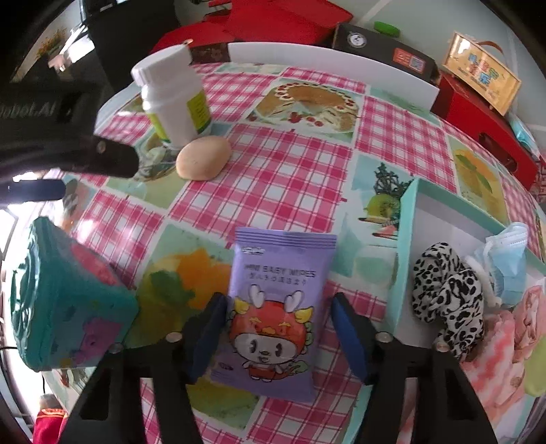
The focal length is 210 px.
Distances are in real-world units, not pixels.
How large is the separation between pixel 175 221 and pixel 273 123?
134 mm

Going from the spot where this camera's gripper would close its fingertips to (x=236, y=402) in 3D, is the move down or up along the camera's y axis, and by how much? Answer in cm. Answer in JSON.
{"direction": "down", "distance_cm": 6.4}

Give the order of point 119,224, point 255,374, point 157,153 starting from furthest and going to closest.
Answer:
1. point 157,153
2. point 119,224
3. point 255,374

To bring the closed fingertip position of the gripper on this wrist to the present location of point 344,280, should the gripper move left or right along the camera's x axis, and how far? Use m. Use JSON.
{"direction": "right", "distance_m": 0.042}

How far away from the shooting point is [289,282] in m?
0.11

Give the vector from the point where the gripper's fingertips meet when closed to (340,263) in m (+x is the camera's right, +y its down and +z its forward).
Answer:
(0.041, -0.021, 0.003)

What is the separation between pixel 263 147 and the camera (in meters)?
0.18

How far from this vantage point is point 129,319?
0.369ft

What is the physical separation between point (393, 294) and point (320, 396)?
0.08m

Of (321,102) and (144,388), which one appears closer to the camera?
(144,388)

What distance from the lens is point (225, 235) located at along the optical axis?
0.467 feet

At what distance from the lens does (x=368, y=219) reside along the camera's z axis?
144mm

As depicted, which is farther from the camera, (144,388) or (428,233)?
(428,233)

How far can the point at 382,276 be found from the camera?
0.417ft

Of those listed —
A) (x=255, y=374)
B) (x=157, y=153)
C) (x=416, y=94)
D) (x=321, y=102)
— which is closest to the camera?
(x=255, y=374)

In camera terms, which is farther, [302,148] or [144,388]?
[302,148]

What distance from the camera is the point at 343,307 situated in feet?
0.33

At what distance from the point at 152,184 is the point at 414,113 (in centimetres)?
33.0

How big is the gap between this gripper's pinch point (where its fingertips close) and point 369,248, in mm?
70

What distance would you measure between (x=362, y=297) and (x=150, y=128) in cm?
29.3

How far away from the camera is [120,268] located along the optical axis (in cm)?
13.6

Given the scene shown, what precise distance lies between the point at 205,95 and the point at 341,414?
0.897 feet

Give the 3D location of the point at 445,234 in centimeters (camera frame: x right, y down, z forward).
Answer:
(14.2, -0.5, 13.5)

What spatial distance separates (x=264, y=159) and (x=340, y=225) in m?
0.09

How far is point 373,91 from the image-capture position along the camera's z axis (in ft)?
0.71

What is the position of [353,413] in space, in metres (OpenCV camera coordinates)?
(0.045, 0.102, 0.086)

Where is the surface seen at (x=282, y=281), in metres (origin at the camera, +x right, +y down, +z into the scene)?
(0.003, 0.021, 0.107)
